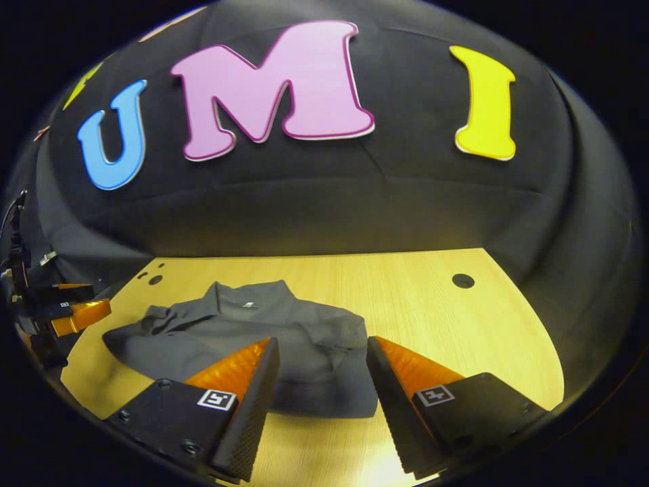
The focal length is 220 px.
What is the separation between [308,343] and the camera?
0.959ft

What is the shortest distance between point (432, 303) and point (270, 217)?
1.207 ft

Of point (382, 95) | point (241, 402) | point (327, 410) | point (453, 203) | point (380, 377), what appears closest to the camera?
point (241, 402)

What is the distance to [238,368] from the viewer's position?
9.5cm

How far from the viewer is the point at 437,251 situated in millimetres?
482

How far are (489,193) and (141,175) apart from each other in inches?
30.31

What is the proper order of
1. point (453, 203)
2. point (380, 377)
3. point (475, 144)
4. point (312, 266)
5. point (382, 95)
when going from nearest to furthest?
point (380, 377)
point (382, 95)
point (475, 144)
point (453, 203)
point (312, 266)

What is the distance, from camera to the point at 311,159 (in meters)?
0.343

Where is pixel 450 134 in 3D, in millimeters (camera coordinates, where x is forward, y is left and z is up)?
(287, -222, 217)

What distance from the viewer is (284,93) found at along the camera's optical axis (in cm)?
26.0

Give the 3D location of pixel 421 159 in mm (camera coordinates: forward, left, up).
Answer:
(331, -172, 169)

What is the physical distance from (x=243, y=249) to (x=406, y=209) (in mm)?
398

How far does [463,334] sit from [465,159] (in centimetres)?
34.6

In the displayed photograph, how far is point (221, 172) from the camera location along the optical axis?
35.6cm

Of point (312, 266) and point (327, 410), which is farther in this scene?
point (312, 266)

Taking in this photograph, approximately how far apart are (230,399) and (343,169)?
0.374 meters

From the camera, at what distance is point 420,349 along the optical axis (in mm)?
259

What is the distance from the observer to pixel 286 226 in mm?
458

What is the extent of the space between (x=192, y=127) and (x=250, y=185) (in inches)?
7.03

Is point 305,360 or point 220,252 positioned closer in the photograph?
point 305,360

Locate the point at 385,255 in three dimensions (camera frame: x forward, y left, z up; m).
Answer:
(0.499, -0.145, -0.031)

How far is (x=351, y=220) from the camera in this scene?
43.8 centimetres
